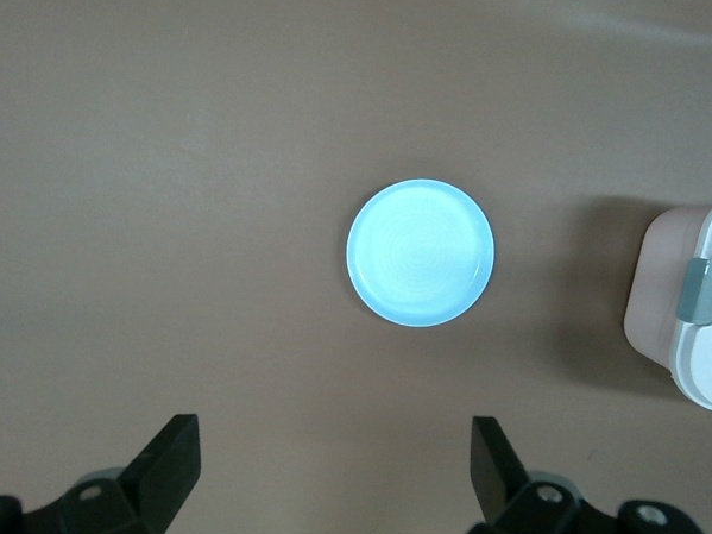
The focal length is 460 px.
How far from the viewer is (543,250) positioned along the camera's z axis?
0.60m

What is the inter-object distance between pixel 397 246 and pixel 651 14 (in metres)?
0.43

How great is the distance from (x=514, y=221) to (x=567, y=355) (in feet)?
0.64

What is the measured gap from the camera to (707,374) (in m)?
0.46

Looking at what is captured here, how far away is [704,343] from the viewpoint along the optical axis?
0.45 m

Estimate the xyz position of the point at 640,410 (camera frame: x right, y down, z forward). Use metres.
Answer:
(0.392, 0.198, 0.623)

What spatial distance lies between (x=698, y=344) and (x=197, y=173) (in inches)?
23.31

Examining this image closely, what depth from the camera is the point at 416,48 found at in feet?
1.87

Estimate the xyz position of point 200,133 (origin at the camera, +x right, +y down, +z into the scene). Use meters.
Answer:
(-0.194, -0.166, 0.577)

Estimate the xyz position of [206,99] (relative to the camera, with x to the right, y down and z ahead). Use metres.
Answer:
(-0.186, -0.208, 0.573)

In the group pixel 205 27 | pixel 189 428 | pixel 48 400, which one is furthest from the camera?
pixel 48 400

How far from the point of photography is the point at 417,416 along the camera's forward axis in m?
0.62

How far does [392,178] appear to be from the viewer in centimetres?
58.6

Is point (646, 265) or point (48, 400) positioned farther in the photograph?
point (48, 400)

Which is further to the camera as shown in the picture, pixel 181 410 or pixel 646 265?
pixel 181 410

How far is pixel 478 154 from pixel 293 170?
0.24 m

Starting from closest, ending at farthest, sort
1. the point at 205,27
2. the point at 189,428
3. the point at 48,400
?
the point at 189,428 → the point at 205,27 → the point at 48,400

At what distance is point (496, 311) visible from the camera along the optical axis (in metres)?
0.61

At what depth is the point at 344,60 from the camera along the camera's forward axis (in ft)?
1.87

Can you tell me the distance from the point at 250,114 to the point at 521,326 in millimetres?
444

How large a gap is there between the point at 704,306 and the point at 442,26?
430 mm

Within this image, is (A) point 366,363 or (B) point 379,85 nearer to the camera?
(B) point 379,85

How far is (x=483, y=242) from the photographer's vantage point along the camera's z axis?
1.914 ft
